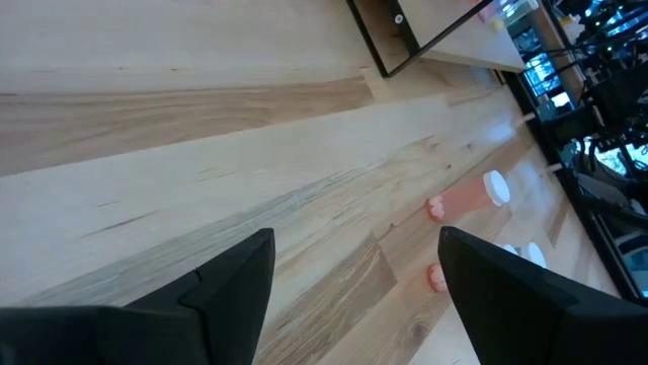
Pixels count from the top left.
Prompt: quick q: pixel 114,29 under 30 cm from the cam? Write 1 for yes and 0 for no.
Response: 1

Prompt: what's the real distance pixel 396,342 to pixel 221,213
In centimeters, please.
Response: 14.1 cm

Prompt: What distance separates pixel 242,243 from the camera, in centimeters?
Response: 9.3 cm

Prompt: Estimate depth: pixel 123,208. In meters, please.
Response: 0.139 m

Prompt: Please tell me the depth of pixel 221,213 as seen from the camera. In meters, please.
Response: 0.167 m

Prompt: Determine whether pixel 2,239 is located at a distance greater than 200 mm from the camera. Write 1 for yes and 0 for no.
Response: 0

